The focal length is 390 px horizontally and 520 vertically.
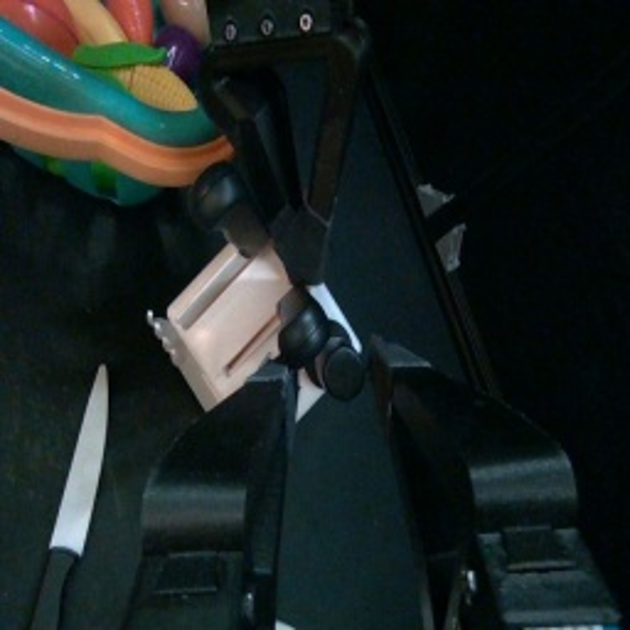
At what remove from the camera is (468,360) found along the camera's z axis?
39.2 centimetres

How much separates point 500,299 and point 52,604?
38.4 cm

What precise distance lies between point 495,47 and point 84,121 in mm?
324

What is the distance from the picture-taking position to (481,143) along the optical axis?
35.8cm

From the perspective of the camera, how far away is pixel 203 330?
0.566 ft

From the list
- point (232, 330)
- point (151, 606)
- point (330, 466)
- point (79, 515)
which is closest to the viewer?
point (151, 606)

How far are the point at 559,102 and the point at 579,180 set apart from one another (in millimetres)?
49

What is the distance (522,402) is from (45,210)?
0.421 meters

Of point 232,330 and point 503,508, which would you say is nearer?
point 503,508

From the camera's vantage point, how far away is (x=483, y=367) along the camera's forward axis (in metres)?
0.388

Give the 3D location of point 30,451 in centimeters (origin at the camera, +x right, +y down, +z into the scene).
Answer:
(-16.9, 6.1, 22.8)

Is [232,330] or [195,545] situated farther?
[232,330]

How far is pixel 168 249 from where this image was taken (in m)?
0.297

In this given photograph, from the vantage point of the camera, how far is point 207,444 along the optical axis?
3.29 inches

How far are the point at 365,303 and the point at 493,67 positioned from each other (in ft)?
0.630

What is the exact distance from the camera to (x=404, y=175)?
41.1 cm

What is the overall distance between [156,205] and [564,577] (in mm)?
306

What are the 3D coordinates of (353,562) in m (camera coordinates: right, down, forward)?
(0.030, 0.141, 0.294)

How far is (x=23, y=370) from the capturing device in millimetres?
237

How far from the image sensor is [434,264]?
400mm

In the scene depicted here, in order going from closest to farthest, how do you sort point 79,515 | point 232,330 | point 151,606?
1. point 151,606
2. point 232,330
3. point 79,515

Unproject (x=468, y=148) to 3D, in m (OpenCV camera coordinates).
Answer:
(0.148, -0.120, 0.368)

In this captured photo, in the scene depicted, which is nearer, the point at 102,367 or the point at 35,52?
the point at 35,52
